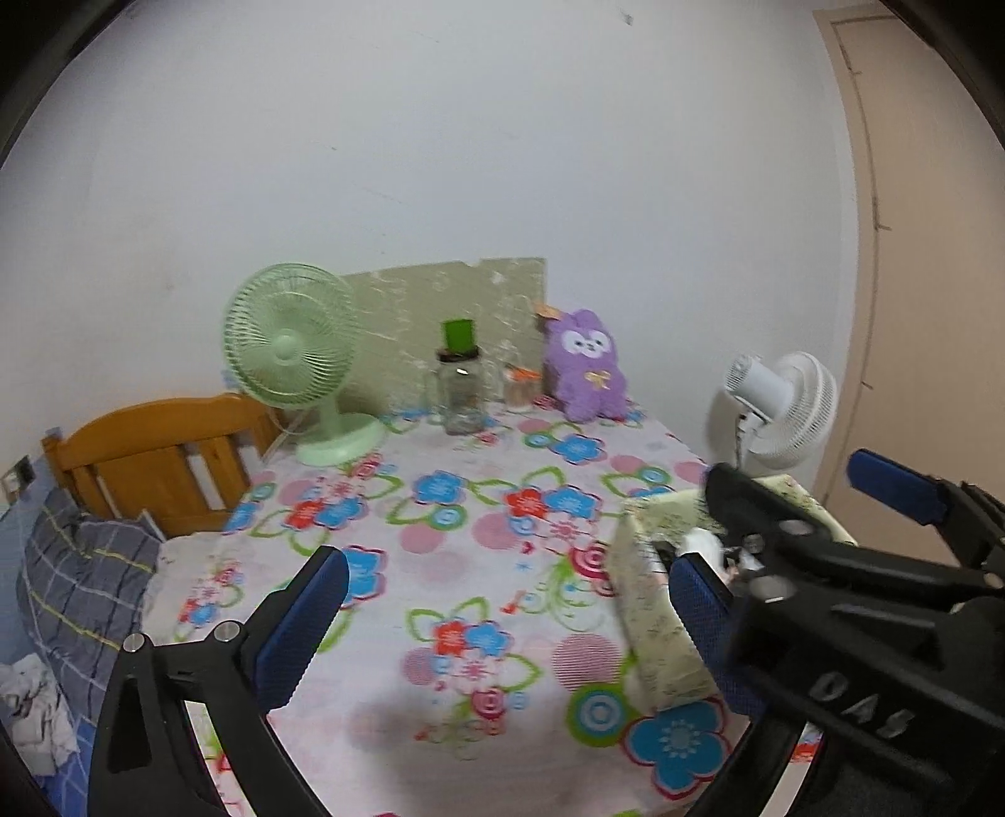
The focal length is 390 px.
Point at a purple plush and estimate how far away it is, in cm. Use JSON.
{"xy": [581, 352], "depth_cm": 66.5}
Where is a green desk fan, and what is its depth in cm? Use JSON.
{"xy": [291, 324], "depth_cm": 43.7}
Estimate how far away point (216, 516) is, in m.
0.74
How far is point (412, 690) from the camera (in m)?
0.26
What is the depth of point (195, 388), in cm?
62.6
